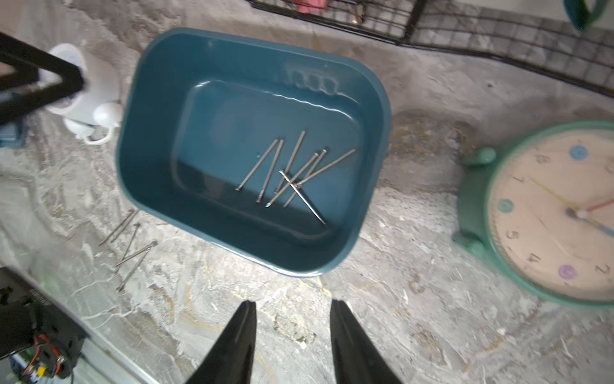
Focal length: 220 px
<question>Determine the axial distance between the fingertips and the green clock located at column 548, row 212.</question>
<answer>I'd say 7.8 centimetres.</answer>
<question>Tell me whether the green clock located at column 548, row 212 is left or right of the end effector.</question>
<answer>Easy: right.</answer>
